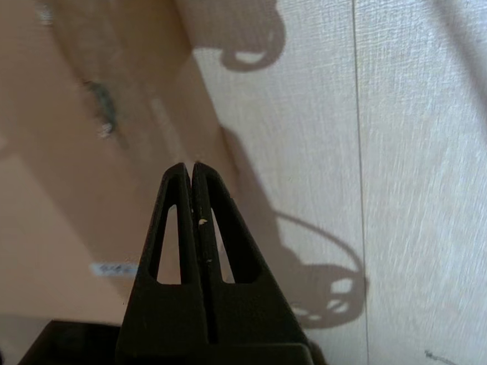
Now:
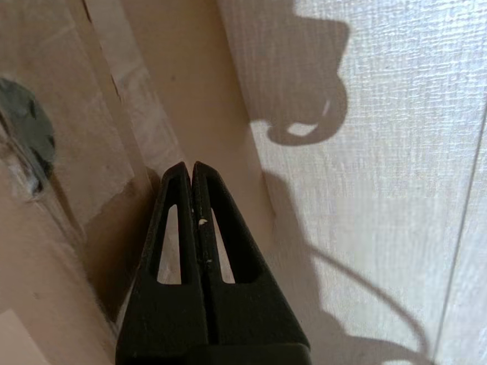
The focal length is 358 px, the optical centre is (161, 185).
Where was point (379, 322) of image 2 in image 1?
[322, 249]
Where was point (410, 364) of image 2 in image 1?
[350, 282]
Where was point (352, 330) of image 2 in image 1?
[305, 260]
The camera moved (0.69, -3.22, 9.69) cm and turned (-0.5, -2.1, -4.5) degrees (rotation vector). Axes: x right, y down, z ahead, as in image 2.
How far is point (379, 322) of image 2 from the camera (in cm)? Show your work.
Match in image 1: (322, 249)
Lens distortion: small
Corrected for the turn = (322, 249) rotated by (0.5, 2.1, 4.5) degrees = (332, 260)
Parallax in y = 260 − 322 = -62 px
Pixels from centre = 260 − 185 = 75 px
Depth = (focal length × move down − pixels from centre × move ahead) / parallax = (358 × (-3.22) − 75 × 9.69) / (-62) = (-1152.76 − 726.75) / (-62) = -1879.51 / (-62) = 30.3 cm
